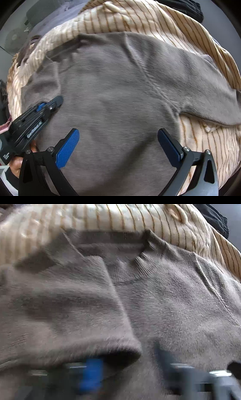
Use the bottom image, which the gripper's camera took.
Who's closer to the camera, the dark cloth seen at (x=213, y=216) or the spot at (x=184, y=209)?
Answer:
The spot at (x=184, y=209).
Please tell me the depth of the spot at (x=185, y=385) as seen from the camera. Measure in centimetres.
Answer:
5.8 centimetres.
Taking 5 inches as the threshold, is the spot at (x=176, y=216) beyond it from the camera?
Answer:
Yes.
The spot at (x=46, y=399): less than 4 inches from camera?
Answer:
Yes.
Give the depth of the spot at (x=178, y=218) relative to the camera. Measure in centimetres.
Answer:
19.5 centimetres.
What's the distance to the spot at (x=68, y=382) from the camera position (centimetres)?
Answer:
6.5 centimetres.
